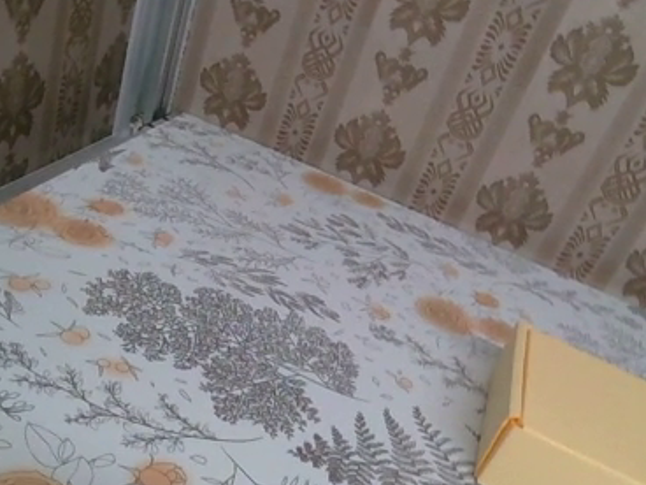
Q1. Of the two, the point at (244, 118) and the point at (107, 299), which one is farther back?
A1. The point at (244, 118)

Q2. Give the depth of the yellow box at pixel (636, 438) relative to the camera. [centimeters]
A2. 34.0 centimeters

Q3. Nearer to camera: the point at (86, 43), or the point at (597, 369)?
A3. The point at (597, 369)

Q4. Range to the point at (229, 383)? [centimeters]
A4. 33.6 centimeters

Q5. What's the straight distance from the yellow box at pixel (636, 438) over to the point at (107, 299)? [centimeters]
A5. 27.8 centimeters

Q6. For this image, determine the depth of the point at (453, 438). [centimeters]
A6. 35.9 centimeters

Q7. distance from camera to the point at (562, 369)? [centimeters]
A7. 37.5 centimeters

